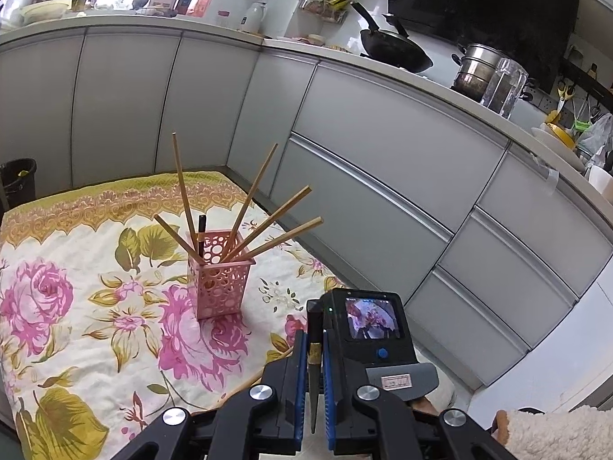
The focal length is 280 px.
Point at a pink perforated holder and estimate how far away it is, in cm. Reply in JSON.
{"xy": [215, 286], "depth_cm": 33.9}
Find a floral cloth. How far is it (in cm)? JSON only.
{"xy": [102, 343], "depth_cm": 26.9}
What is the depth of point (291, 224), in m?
1.191
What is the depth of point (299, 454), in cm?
26.8
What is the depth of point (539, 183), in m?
0.531
